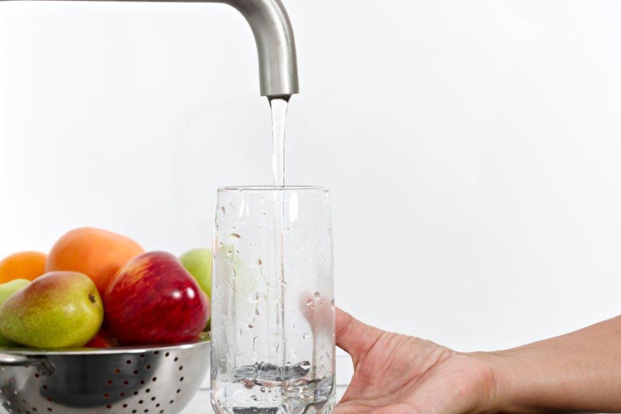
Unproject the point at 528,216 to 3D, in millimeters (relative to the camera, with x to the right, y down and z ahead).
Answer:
(337, 15, 1442)

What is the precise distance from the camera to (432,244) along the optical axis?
144 cm

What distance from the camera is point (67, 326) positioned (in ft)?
2.76

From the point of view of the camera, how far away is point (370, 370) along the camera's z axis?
0.79 m

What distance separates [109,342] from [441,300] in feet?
2.20

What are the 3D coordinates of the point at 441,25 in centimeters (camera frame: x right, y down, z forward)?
(20, -28, 143)

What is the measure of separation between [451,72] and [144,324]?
2.46ft

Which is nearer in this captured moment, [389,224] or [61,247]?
[61,247]

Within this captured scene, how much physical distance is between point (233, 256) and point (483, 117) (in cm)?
95

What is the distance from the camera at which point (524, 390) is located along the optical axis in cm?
75

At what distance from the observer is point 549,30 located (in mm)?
1439

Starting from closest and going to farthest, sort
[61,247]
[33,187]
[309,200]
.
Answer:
1. [309,200]
2. [61,247]
3. [33,187]

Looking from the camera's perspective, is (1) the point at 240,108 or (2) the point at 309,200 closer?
(2) the point at 309,200

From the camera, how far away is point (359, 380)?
0.80m

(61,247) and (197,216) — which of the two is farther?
(197,216)

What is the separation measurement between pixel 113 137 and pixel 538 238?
67 centimetres

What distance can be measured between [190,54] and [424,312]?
1.76 ft

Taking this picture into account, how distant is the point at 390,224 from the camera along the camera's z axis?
1432mm

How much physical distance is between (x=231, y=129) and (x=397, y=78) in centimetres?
26

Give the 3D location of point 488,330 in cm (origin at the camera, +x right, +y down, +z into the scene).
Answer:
(28, 19, 144)

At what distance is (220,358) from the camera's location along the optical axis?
576 mm

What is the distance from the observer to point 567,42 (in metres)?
1.44

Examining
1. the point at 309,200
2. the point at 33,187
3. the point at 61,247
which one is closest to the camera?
the point at 309,200
